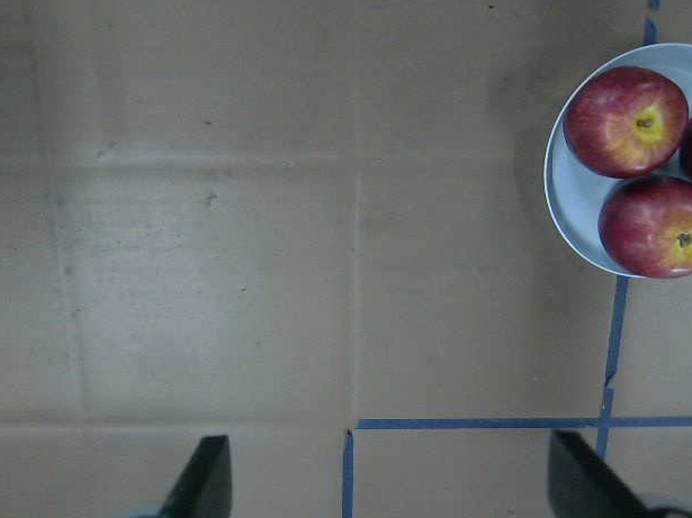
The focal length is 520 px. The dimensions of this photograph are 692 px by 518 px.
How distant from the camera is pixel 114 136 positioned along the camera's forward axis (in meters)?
0.418

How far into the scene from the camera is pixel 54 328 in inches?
17.79

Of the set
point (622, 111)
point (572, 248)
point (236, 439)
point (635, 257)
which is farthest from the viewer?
point (236, 439)

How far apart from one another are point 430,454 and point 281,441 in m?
0.138

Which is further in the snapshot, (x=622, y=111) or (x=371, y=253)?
(x=371, y=253)

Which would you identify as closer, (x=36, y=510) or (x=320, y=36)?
(x=320, y=36)

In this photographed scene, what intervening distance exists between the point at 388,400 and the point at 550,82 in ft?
0.988

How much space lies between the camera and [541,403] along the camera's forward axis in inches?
18.70

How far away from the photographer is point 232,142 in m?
0.420

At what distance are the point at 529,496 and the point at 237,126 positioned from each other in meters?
0.430

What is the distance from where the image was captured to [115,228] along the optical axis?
43.4 cm

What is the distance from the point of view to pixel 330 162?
424mm

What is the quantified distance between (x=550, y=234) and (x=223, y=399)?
0.320m

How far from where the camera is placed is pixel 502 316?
1.494 ft

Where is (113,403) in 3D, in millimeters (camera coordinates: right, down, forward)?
(-209, 130, 468)

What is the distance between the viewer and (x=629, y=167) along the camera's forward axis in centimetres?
36.3

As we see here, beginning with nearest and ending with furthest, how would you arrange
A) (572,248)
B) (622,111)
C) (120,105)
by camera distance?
(622,111)
(120,105)
(572,248)

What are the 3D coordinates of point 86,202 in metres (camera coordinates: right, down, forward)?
(-0.214, -0.046, 0.429)

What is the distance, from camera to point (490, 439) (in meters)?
0.482

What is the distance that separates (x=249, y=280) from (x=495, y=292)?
212mm

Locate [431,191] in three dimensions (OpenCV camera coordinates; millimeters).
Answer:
(70, -56, 431)

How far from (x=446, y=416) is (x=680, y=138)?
0.291 m

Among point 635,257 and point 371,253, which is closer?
point 635,257
